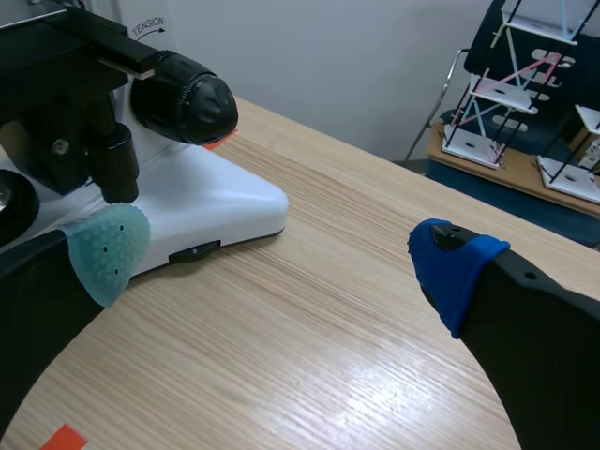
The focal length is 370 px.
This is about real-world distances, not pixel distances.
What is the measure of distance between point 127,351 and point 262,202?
0.492 ft

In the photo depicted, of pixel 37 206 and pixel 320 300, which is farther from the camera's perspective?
pixel 320 300

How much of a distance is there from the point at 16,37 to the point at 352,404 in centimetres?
28.0

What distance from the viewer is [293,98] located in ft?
4.322

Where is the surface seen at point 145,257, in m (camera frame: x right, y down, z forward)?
(-0.120, 0.026, 0.274)

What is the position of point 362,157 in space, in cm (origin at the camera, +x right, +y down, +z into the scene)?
(7.0, -8.2, 45.6)

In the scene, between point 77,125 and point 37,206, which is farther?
point 37,206

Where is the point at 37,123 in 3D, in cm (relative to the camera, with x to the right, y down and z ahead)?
(-13.9, -5.2, 18.8)

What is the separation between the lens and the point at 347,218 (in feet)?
1.242

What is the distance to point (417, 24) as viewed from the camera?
3.698 feet

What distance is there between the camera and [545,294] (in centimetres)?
7.0

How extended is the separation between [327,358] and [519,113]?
3.526ft

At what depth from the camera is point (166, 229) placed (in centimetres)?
27.2

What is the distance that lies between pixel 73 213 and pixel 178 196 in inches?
2.83

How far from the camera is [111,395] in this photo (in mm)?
235

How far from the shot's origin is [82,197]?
0.817ft

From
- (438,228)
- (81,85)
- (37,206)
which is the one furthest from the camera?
(37,206)

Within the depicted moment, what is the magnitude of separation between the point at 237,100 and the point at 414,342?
1.247ft

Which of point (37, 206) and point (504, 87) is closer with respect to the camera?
point (37, 206)

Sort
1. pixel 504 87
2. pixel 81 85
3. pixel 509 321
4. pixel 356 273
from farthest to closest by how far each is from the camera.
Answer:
pixel 504 87 > pixel 356 273 > pixel 81 85 > pixel 509 321

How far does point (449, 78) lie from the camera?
3.417 ft

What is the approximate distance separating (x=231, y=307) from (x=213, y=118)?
5.73 inches

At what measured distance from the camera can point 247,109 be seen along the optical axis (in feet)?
1.616
